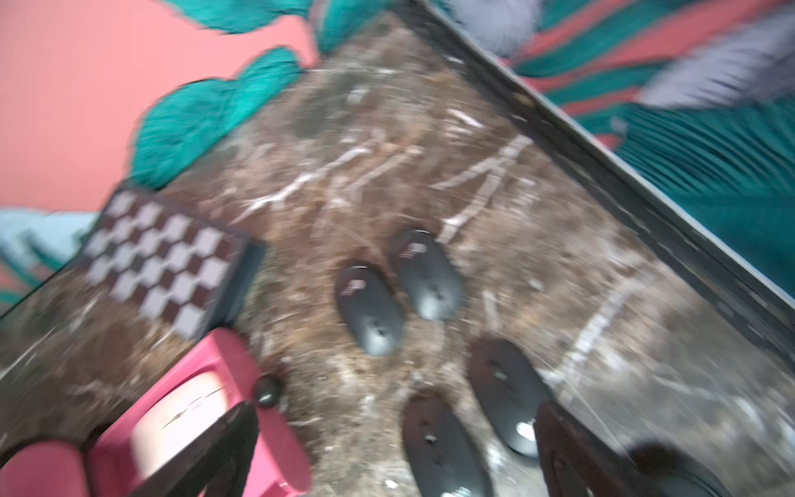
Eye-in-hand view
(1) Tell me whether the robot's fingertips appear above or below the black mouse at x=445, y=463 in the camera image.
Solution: above
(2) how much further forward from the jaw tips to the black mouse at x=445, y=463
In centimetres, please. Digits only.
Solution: 7.1
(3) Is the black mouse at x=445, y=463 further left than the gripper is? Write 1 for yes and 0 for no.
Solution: 0
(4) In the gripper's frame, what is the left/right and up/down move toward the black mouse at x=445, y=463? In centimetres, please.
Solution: right: 4.1, then down: 15.5
